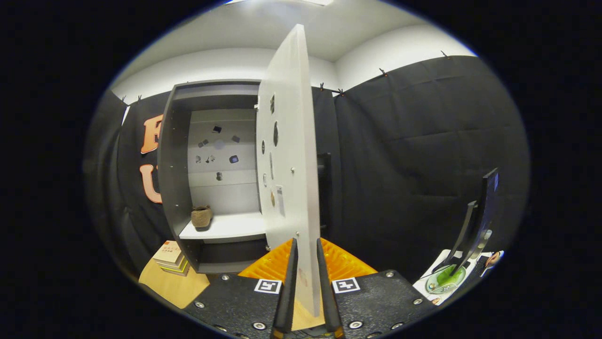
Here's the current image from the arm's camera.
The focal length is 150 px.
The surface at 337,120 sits 1023 millimeters from the camera.
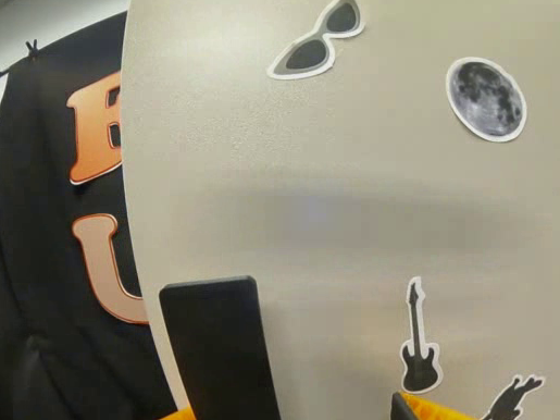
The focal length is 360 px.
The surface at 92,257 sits 700 millimeters from the camera.
